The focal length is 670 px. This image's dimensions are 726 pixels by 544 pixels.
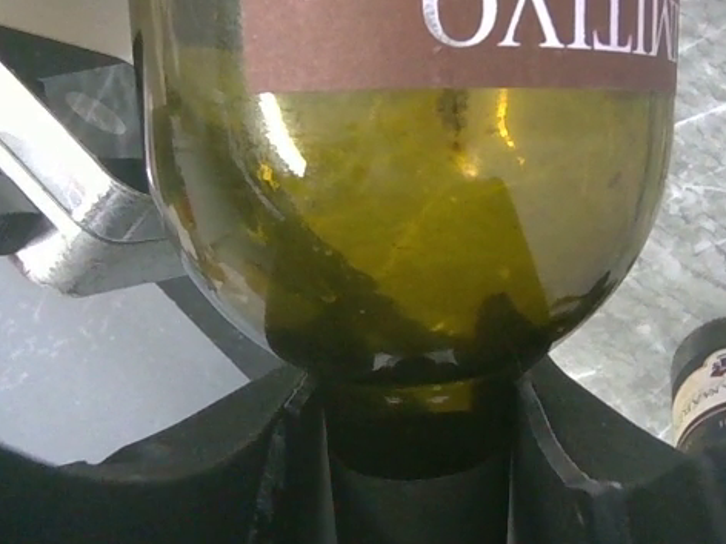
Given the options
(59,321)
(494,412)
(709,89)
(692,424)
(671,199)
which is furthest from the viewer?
(59,321)

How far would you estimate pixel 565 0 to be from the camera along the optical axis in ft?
0.241

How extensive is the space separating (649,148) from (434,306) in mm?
38

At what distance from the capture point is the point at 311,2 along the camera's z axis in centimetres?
7.3

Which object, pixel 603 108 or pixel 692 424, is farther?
pixel 692 424

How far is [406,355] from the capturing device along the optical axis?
89mm

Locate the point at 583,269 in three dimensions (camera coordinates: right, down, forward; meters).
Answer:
(0.030, 0.000, 0.088)

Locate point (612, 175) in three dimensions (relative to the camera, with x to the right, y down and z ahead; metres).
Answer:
(0.033, -0.013, 0.084)

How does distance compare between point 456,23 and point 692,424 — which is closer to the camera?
point 456,23

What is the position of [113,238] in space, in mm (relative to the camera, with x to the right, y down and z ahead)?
(-38, -5, 110)

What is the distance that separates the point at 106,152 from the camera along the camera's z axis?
112 mm

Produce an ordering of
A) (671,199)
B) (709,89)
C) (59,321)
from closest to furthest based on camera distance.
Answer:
(709,89) < (671,199) < (59,321)

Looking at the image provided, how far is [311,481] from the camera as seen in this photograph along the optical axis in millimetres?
100

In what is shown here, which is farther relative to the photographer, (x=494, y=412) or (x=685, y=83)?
(x=685, y=83)

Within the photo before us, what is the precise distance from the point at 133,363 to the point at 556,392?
54.3 centimetres

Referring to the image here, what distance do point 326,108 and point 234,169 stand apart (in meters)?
0.015

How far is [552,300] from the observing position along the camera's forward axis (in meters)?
0.088

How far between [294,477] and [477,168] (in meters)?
0.046

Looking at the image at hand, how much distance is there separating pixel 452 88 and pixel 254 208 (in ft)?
0.093

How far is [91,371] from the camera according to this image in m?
0.610

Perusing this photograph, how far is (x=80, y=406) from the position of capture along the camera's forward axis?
62.7cm

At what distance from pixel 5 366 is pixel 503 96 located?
0.677 m

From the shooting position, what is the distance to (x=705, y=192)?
1.218 feet
